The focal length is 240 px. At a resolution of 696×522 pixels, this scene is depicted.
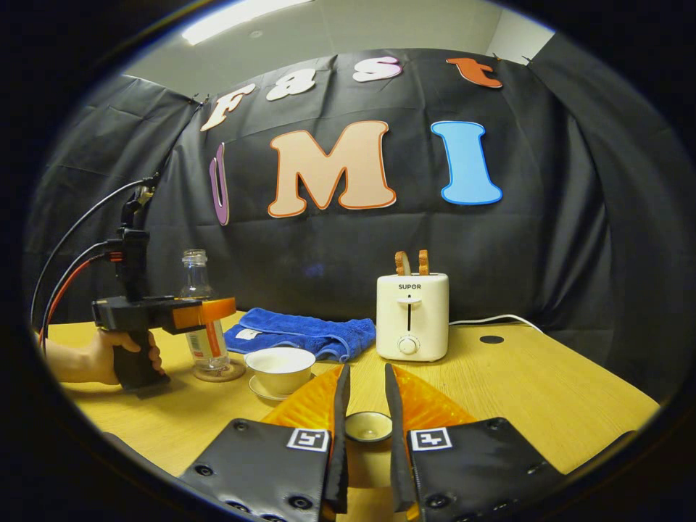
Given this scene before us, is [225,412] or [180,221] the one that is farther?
[180,221]

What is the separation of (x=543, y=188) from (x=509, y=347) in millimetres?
486

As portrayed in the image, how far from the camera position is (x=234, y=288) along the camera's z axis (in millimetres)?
762

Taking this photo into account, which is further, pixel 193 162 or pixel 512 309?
pixel 193 162

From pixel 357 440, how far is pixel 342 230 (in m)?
0.58

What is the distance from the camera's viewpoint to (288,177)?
642 mm

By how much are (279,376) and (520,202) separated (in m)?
0.67

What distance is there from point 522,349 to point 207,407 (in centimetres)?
55.0

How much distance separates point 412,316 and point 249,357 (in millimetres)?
257

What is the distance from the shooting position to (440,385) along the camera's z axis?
0.878 feet

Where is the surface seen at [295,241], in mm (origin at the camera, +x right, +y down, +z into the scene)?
(-156, -67, 666)

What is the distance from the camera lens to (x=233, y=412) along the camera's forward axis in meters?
0.20

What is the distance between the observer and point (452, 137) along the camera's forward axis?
1.683 ft

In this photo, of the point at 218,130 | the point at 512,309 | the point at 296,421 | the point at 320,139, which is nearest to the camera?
the point at 296,421

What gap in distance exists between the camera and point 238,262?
0.74 meters

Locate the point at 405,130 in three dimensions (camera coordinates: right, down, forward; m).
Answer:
(0.156, -0.434, 0.553)

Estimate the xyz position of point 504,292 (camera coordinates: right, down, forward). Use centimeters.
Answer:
(41.0, 9.2, 49.7)

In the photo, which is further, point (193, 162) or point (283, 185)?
point (193, 162)

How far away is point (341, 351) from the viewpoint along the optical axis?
380mm

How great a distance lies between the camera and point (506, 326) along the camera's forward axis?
0.48 m

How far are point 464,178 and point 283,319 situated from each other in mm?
637

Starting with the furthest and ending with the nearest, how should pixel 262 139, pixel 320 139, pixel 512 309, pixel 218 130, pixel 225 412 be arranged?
pixel 218 130 → pixel 262 139 → pixel 320 139 → pixel 512 309 → pixel 225 412

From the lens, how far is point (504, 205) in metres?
0.48
